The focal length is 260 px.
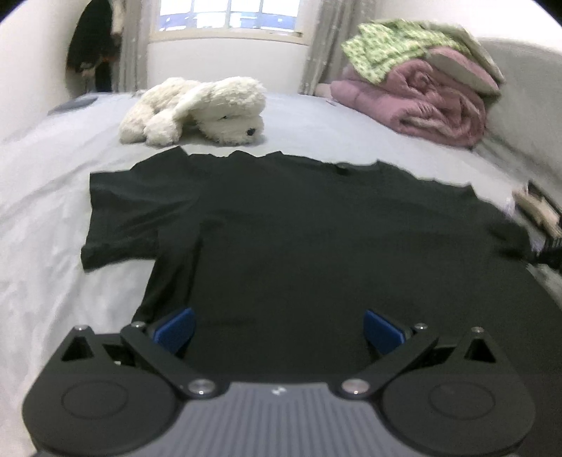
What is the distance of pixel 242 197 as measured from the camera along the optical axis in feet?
0.80

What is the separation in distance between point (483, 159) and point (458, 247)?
84.8 cm

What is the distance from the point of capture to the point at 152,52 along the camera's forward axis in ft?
5.47

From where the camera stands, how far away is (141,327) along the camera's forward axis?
91mm

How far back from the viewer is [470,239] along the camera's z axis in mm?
247

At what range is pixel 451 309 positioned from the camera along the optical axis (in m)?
0.16

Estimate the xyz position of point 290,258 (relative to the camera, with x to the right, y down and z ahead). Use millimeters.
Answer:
(8, 8, 185)

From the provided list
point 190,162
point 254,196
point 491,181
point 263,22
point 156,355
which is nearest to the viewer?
point 156,355

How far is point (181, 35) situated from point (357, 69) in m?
1.82

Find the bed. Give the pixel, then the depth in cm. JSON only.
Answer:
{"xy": [53, 246], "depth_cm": 16.1}

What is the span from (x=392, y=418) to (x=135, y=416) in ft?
0.20

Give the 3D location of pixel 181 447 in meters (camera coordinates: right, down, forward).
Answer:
(-0.020, 0.041, 0.040)

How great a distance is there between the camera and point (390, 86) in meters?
0.73

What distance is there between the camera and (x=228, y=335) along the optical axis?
0.13m

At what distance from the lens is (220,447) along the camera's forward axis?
0.04 m

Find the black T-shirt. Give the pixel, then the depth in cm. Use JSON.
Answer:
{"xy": [316, 253], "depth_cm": 19.3}

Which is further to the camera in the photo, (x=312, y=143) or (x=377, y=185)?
(x=312, y=143)

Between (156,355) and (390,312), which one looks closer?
(156,355)

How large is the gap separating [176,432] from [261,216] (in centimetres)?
19.1
